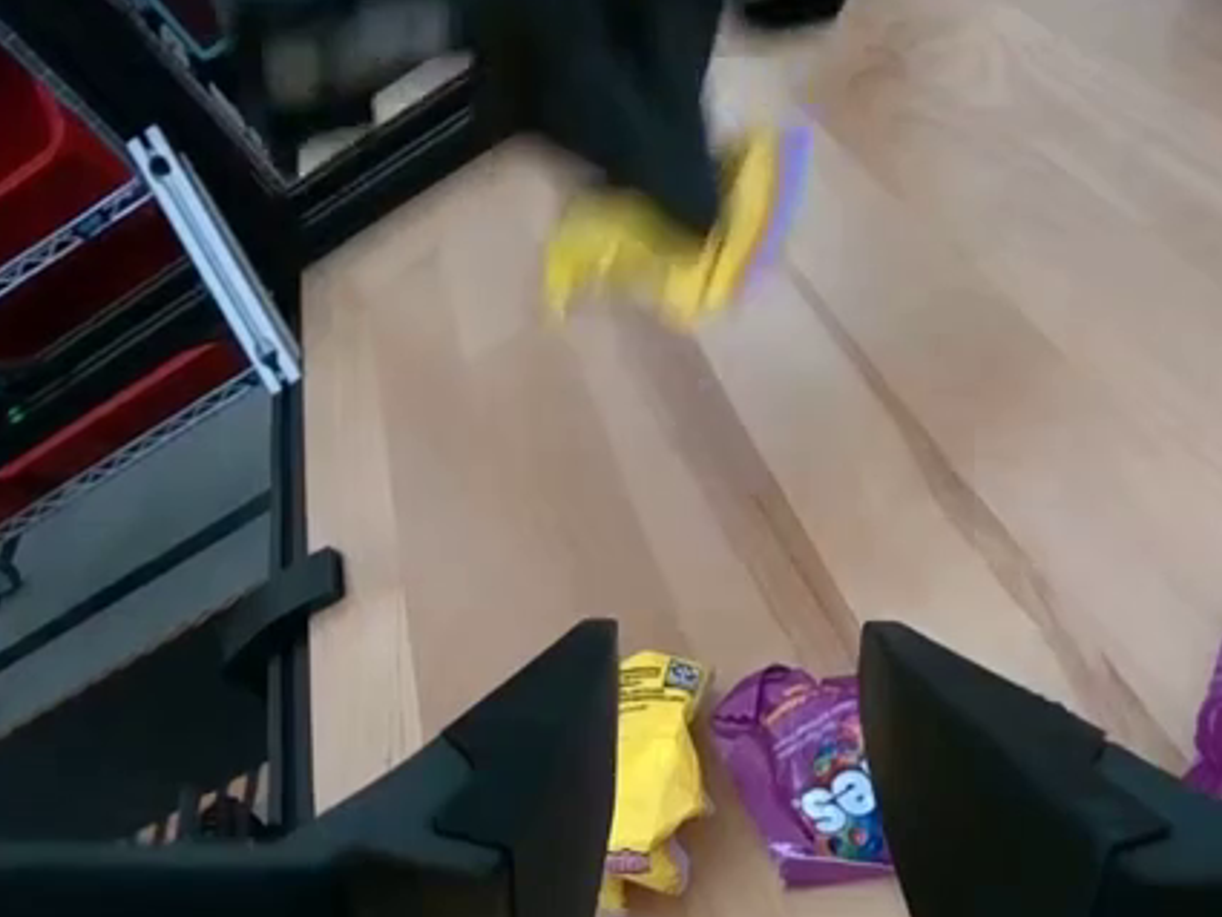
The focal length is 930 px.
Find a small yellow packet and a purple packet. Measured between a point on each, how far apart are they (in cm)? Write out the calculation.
Small yellow packet: pixel (654, 777), depth ≈ 22.5 cm
Purple packet: pixel (803, 786), depth ≈ 22.6 cm
Offset in the image plane ≈ 3.6 cm
Depth offset = 22.6 - 22.5 = 0.1 cm
Total distance = sqrt(offset in the image plane^2 + depth offset^2) = sqrt(3.6^2 + 0.1^2) = 3.6 cm
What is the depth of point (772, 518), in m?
0.293
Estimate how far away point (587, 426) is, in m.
0.359
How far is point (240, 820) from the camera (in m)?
0.292
